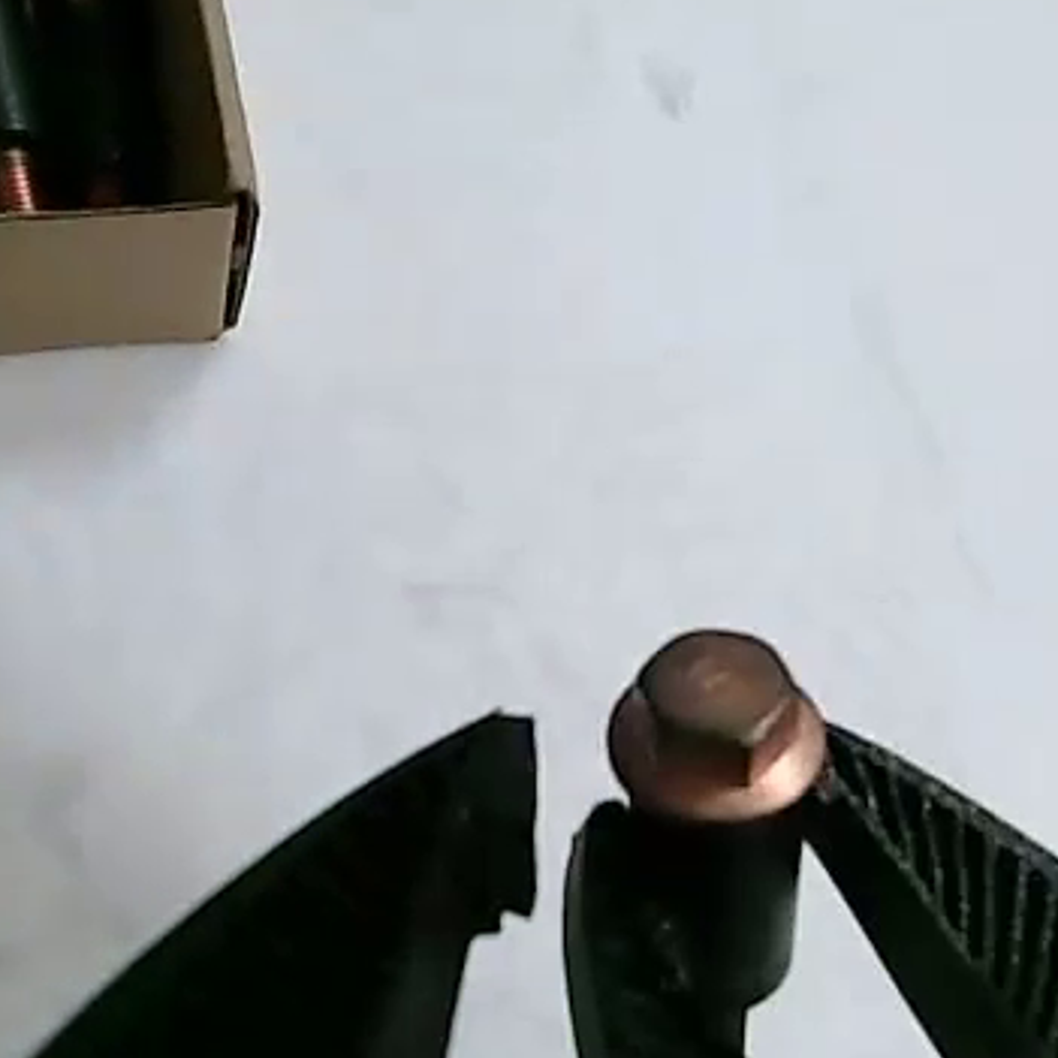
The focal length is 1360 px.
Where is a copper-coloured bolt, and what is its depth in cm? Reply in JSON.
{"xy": [712, 733], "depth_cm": 11.8}
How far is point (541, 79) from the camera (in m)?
0.331
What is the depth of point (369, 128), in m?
0.312
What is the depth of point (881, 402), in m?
0.330
